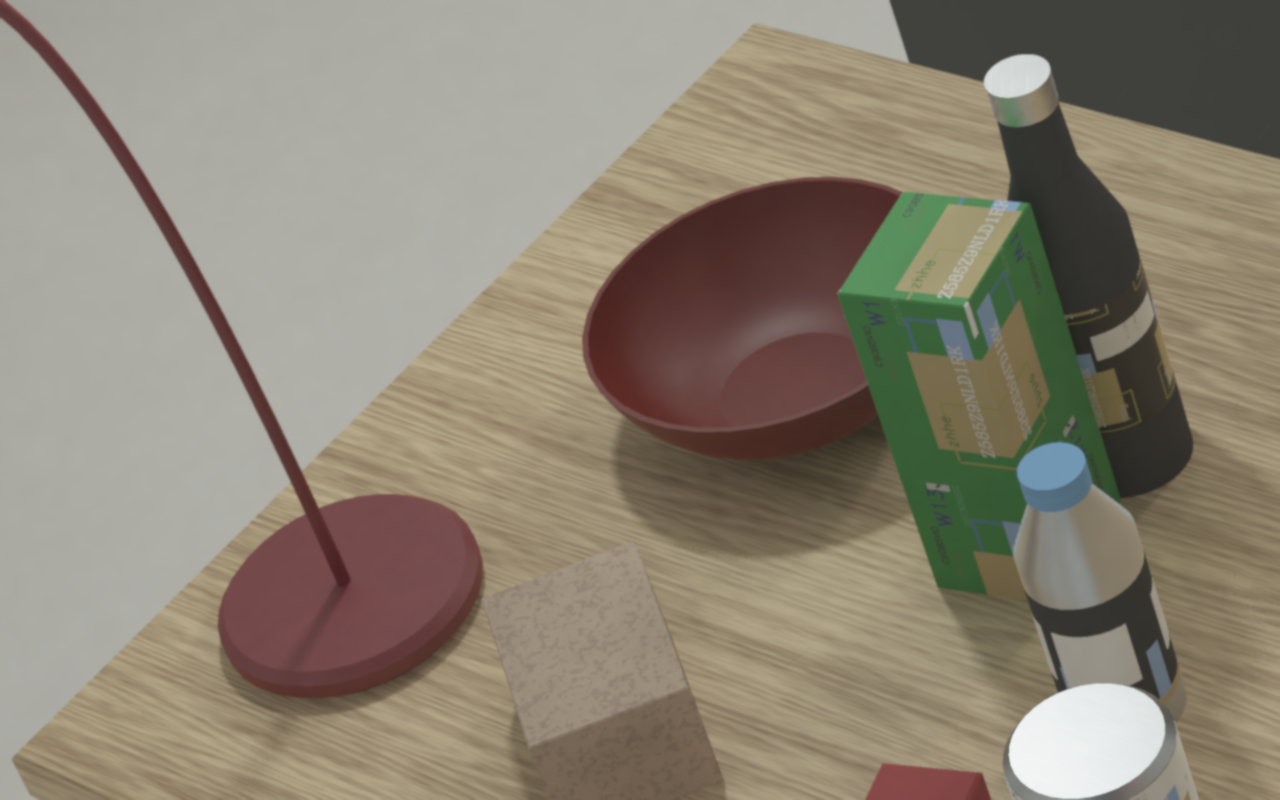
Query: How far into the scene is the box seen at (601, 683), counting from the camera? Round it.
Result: 2.3 meters
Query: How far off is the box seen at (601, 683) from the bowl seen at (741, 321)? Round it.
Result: 0.3 meters
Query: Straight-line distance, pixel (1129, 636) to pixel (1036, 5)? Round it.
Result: 0.6 meters
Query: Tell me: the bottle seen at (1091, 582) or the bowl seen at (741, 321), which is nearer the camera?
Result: The bottle
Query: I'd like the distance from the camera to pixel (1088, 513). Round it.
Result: 2.2 meters
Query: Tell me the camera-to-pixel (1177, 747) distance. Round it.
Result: 2.1 meters
